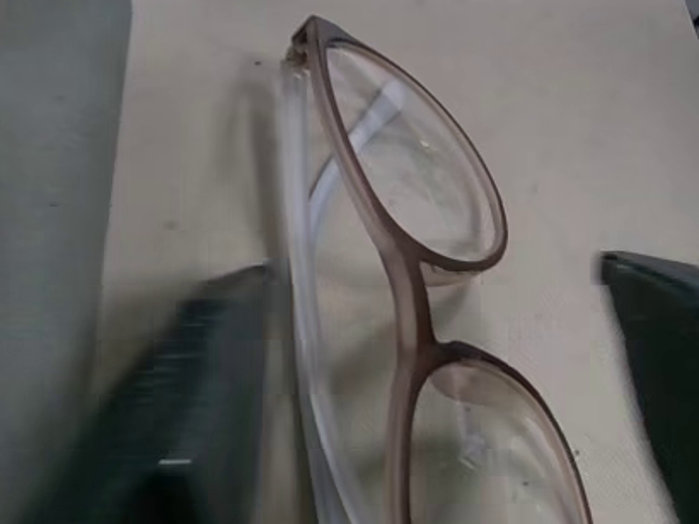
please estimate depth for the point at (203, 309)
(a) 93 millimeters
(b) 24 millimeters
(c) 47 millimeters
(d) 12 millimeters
(a) 93 millimeters
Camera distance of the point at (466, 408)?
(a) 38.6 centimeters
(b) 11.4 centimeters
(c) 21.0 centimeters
(b) 11.4 centimeters
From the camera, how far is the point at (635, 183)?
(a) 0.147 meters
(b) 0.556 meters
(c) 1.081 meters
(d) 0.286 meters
(a) 0.147 meters
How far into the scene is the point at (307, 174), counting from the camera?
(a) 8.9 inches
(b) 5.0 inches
(b) 5.0 inches
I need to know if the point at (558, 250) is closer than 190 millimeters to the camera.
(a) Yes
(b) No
(a) Yes
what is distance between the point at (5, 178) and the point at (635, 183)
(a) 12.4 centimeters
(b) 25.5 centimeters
(a) 12.4 centimeters
